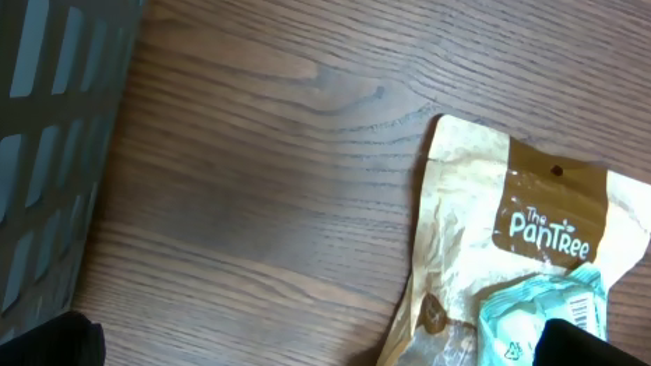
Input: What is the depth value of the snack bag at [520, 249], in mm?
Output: Roughly 253 mm.
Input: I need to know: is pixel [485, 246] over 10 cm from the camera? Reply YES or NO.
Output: YES.
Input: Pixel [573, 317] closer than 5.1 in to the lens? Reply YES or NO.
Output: NO.
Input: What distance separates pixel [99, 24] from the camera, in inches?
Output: Roughly 7.0 in.
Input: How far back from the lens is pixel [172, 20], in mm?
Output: Roughly 242 mm.
